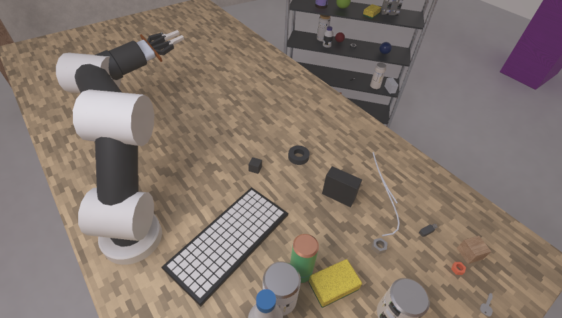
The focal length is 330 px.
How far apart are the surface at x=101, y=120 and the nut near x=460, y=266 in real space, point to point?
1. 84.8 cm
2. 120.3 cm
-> 1
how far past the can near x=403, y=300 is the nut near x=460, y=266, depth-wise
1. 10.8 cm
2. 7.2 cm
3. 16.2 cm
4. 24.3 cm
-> 3
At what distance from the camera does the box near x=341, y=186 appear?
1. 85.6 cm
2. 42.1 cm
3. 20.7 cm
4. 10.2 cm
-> 1
